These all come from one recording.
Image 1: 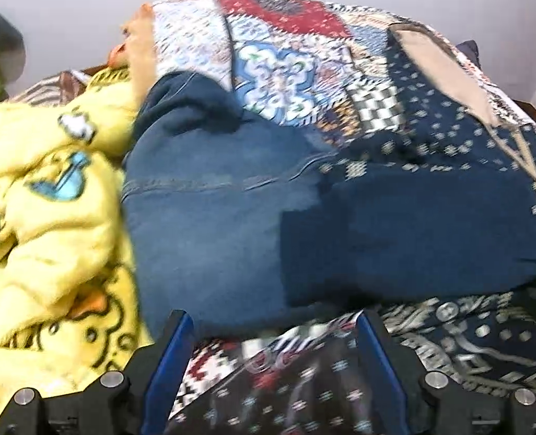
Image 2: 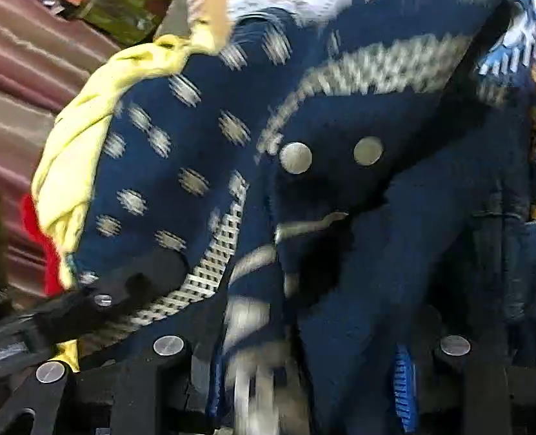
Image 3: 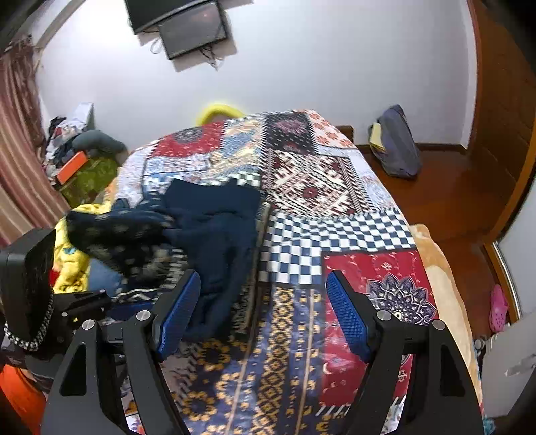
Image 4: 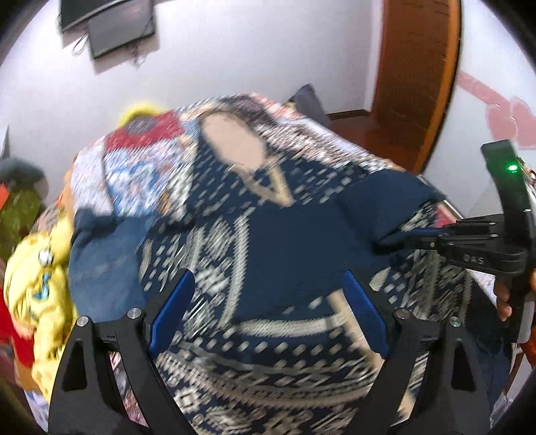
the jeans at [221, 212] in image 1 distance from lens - 0.27m
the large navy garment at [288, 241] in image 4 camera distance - 0.26m
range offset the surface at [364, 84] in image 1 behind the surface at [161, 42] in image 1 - 0.06m
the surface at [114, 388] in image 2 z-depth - 0.07m
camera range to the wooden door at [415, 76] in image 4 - 1.11m
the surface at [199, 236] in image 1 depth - 0.25m
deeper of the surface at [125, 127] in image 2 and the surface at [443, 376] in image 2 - the surface at [125, 127] in image 2
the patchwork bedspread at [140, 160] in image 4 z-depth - 0.42m
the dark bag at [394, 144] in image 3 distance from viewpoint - 1.02m
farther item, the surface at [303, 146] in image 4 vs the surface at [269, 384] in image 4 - the surface at [303, 146] in image 4
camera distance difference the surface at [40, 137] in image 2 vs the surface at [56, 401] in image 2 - 1.34m
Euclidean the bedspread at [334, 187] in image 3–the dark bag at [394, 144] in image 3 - 0.98m
